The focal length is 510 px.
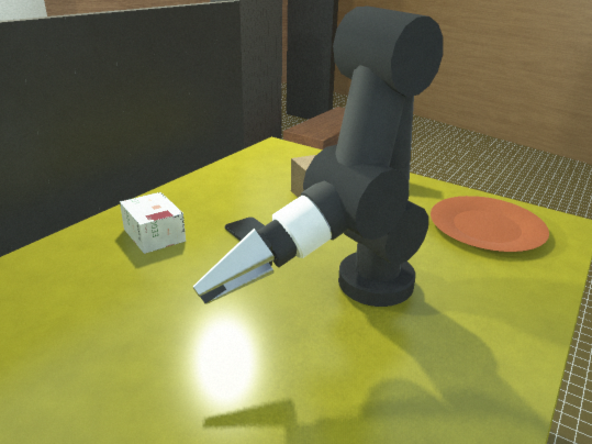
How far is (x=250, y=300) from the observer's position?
89.3 centimetres

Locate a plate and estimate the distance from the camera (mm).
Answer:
(490,223), 1147 mm

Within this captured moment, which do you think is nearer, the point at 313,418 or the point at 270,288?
the point at 313,418

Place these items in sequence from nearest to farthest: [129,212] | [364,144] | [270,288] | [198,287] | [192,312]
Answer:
[198,287] < [364,144] < [192,312] < [270,288] < [129,212]

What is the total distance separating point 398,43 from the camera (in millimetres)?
645

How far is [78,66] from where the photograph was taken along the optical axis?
45.41 inches

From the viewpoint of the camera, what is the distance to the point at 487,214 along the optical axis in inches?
46.66

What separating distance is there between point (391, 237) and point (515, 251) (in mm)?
366

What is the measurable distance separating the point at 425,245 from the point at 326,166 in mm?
429

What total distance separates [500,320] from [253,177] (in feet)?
2.418

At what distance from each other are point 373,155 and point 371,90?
8.8 cm

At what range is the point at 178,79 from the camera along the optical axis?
140.6 cm

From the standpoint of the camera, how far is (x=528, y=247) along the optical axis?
103.4cm

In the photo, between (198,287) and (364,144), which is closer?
(198,287)

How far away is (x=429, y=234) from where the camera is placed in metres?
1.106

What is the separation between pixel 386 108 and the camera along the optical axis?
69.1 centimetres

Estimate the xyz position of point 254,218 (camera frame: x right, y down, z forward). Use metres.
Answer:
(-0.091, -0.009, 1.139)

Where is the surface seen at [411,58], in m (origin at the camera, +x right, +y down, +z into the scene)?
(0.154, -0.218, 0.672)

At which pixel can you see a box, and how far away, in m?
(153, 222), 1.001 m
